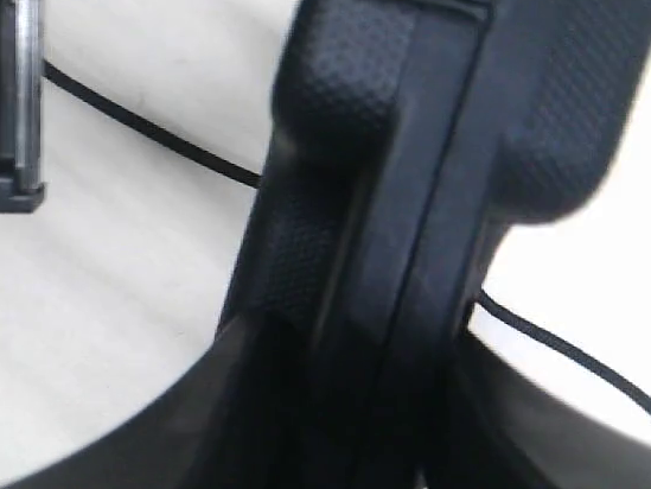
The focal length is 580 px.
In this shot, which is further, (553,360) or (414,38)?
(553,360)

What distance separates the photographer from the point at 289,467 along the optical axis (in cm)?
9.1

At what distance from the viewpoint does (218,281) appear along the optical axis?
1.001ft

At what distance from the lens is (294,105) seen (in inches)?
3.41

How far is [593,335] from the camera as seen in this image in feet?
0.978

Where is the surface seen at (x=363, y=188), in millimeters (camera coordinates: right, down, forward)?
(6, -9, 89)

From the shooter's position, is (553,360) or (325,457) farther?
(553,360)

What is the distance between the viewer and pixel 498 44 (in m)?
0.083

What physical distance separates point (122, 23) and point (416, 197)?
0.877 feet

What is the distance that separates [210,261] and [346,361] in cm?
22.7

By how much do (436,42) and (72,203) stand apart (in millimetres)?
269

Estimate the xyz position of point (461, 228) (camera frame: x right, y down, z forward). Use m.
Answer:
(0.020, -0.002, 0.086)

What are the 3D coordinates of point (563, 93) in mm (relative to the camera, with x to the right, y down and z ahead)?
(35, -22, 85)

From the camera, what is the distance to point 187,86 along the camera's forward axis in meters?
0.300

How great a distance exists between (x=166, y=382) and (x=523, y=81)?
27.0 cm

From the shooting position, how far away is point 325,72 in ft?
0.275

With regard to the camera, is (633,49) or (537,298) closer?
(633,49)

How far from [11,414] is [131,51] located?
20.2 centimetres

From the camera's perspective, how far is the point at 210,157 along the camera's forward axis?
30.0 centimetres

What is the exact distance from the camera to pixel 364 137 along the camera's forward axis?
0.086 m

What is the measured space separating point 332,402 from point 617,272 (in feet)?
0.828
